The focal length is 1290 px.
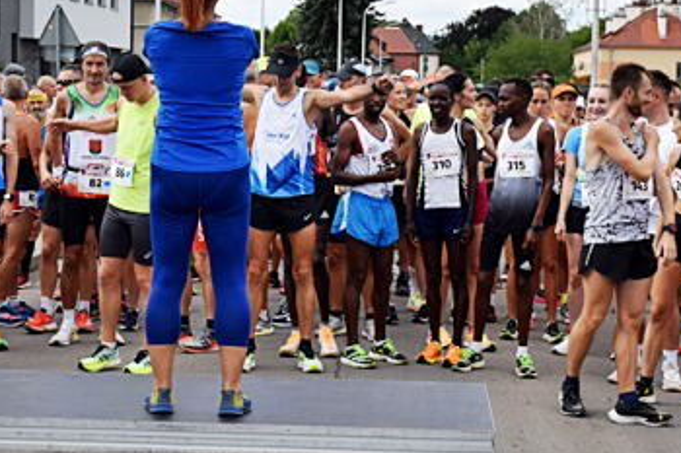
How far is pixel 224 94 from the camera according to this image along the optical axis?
18.2 ft

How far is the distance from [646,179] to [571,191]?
1736 mm

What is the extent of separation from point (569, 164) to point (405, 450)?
16.7 feet

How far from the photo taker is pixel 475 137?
10127mm

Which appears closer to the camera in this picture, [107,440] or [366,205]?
[107,440]

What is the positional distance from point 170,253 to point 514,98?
522 cm

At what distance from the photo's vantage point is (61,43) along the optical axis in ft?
67.1

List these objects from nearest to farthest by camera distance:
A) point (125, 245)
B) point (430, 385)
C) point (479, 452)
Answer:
1. point (479, 452)
2. point (430, 385)
3. point (125, 245)

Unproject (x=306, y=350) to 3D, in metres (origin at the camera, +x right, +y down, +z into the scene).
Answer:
(-0.25, 0.91, 9.52)

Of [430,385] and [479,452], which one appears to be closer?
[479,452]

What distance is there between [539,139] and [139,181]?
3.17 meters

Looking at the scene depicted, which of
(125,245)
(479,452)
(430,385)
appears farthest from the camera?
(125,245)

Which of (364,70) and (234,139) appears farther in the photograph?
(364,70)

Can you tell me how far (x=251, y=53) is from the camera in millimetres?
5758

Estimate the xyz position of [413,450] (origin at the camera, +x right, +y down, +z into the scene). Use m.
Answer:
(0.28, 0.87, 5.09)

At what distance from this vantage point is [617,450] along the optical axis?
751cm

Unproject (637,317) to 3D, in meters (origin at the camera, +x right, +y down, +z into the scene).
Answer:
(1.81, 0.56, 8.05)

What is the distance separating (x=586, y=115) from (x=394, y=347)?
4.87m

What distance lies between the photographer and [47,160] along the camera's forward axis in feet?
34.4

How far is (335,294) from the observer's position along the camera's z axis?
1080 cm

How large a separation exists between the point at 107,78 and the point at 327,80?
2896 mm

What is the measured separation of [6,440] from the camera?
200 inches

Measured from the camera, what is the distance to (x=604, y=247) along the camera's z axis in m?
7.98
